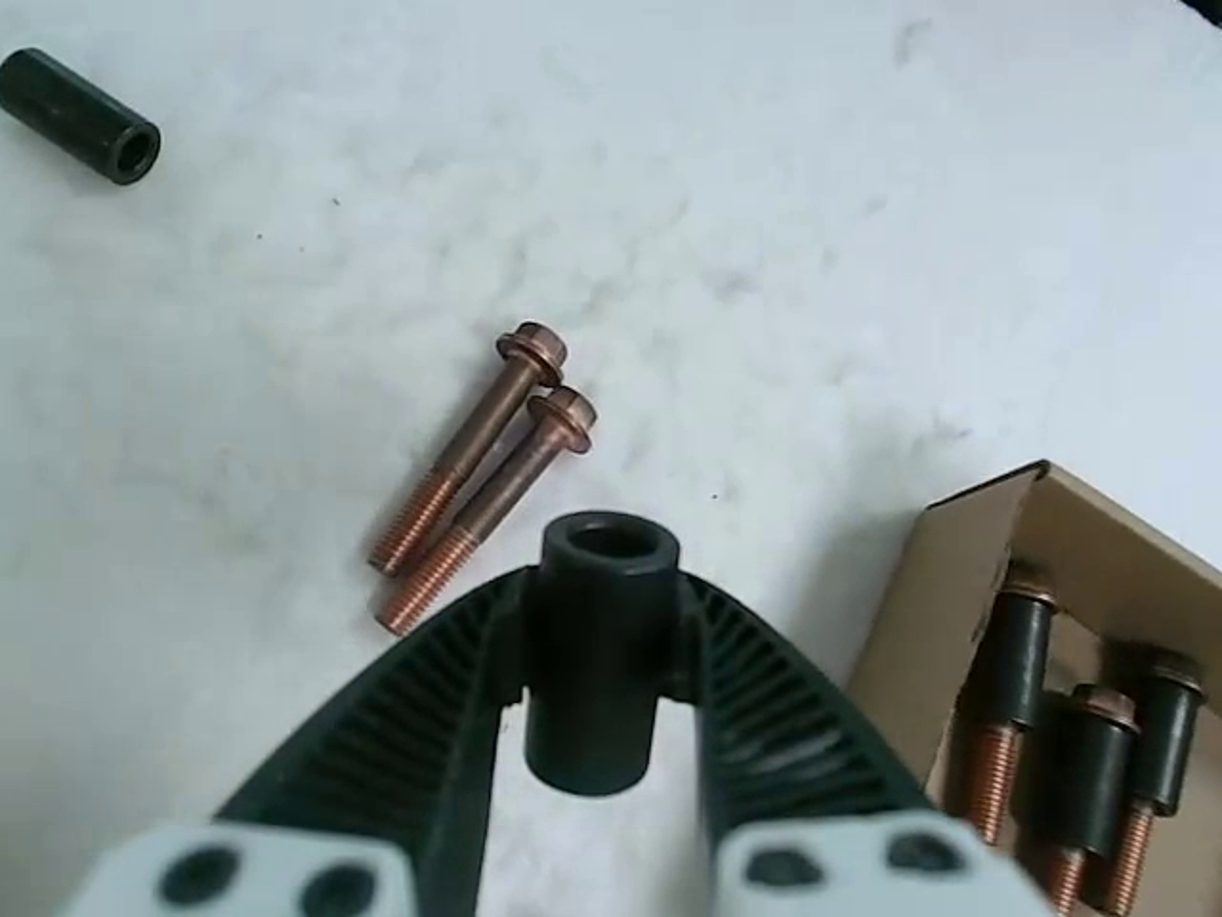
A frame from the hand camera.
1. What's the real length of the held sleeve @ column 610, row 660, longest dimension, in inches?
roughly 1.6 in
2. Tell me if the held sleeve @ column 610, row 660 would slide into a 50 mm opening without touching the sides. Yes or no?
yes
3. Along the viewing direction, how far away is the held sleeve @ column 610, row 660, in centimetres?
roughly 12.0 cm
